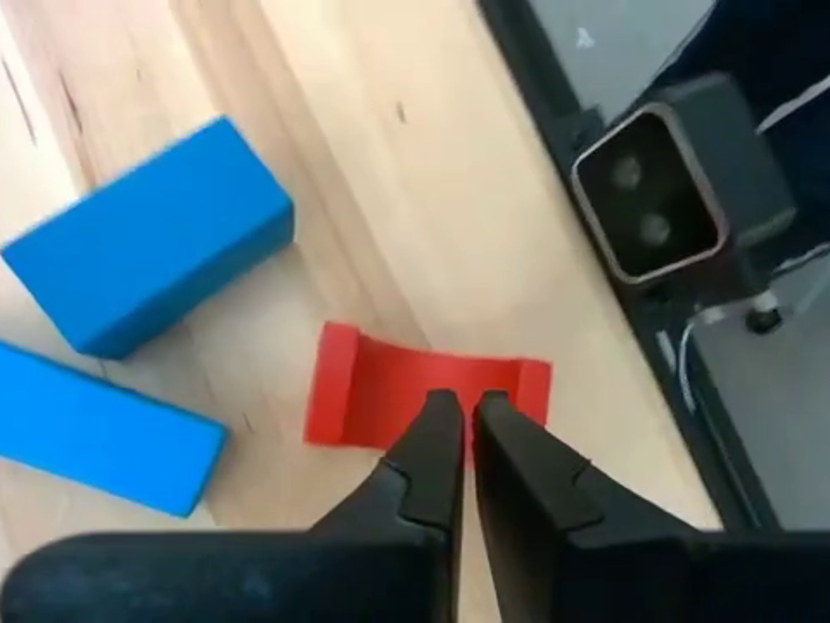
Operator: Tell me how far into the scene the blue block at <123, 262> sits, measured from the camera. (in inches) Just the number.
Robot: 5.1
